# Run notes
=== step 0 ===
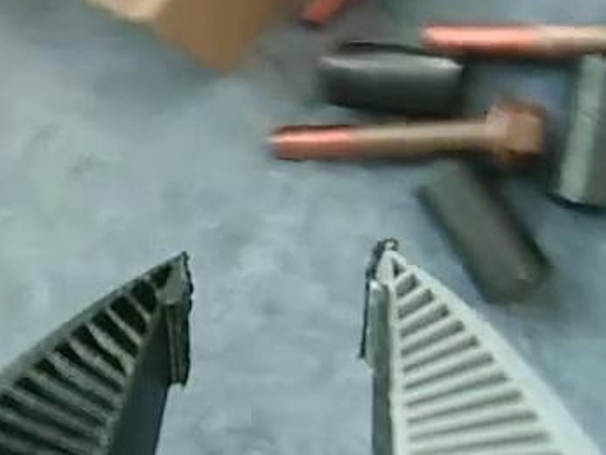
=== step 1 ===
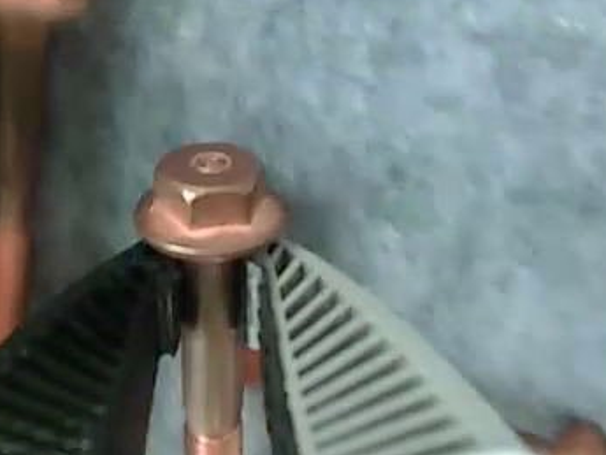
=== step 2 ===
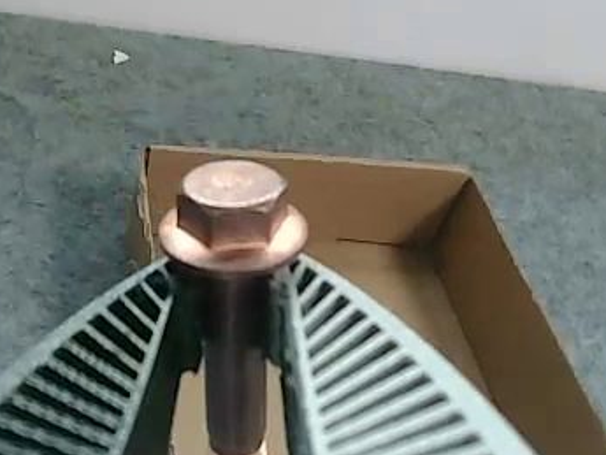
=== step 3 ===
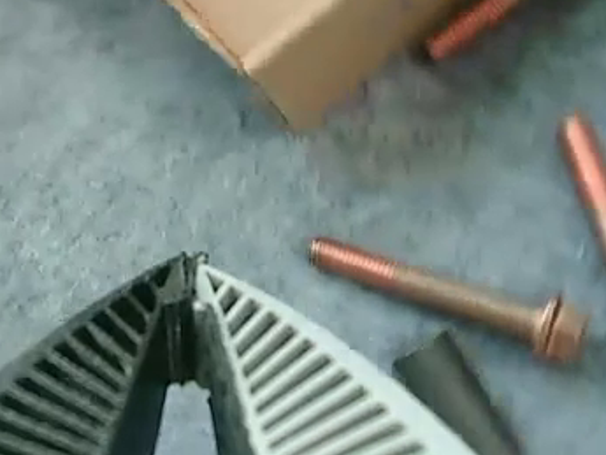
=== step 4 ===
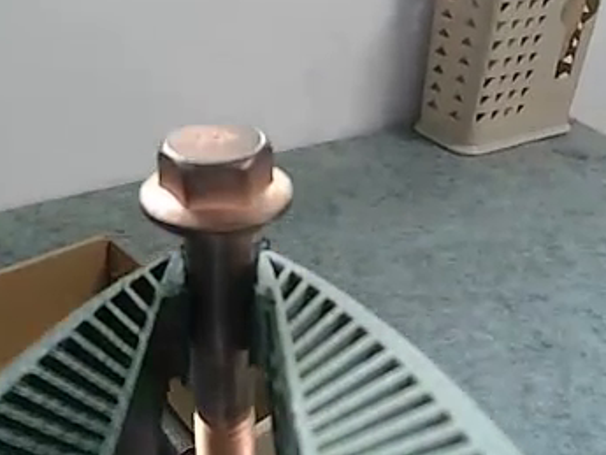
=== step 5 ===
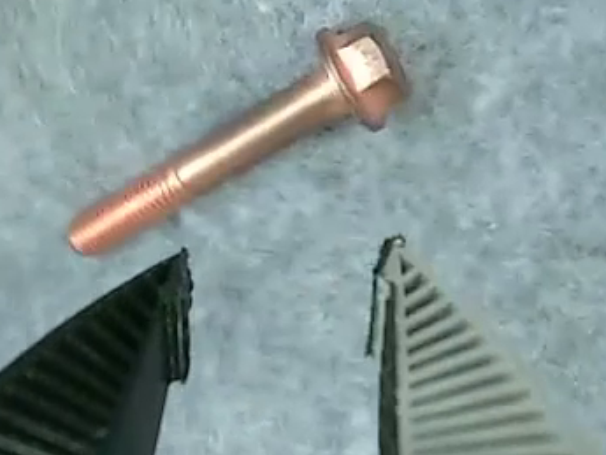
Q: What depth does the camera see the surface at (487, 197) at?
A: ~158 mm
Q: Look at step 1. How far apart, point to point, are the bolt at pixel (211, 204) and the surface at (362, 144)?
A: ~29 mm
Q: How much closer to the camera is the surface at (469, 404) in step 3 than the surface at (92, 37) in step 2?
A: 247 mm
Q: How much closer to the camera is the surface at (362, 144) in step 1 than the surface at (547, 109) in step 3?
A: 99 mm
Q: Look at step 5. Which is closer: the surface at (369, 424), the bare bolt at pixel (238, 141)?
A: the bare bolt at pixel (238, 141)
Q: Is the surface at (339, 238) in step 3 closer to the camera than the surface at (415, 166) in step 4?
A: yes
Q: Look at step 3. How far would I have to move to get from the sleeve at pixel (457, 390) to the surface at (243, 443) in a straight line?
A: ~115 mm
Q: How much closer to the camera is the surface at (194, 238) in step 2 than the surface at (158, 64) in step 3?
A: 156 mm
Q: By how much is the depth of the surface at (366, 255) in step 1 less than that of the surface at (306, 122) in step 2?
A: 317 mm
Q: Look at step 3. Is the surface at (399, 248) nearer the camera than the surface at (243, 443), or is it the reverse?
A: the surface at (243, 443)
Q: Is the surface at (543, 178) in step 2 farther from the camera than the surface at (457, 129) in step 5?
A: yes
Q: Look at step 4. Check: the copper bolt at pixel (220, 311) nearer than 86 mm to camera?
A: no
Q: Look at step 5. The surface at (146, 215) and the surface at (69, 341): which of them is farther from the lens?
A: the surface at (146, 215)
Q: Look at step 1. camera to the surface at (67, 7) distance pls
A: ~108 mm
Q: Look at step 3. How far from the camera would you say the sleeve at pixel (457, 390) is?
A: ~203 mm
